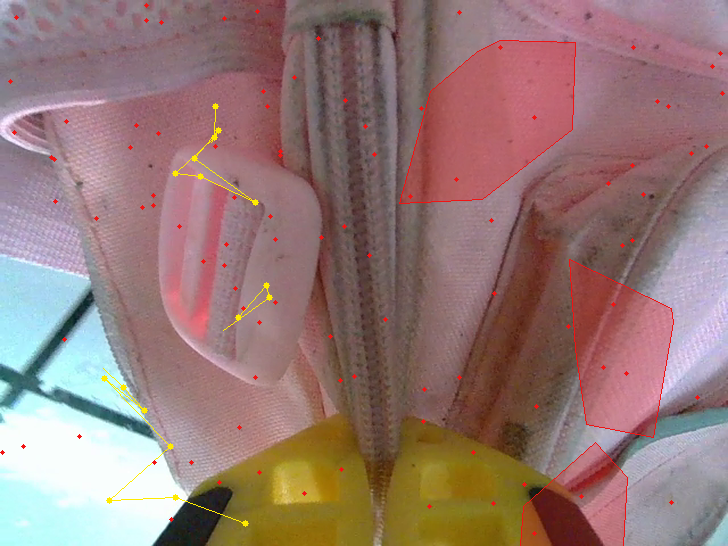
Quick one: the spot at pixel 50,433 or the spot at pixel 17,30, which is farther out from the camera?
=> spot at pixel 50,433
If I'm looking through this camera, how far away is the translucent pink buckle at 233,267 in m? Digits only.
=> 0.080
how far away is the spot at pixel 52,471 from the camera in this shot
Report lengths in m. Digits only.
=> 0.134
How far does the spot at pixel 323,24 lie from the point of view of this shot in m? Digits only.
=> 0.071
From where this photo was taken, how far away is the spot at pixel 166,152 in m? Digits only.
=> 0.094
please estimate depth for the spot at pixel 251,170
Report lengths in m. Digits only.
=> 0.076
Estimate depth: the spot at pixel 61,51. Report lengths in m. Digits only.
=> 0.082
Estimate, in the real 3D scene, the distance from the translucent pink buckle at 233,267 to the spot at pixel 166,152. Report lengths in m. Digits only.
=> 0.034
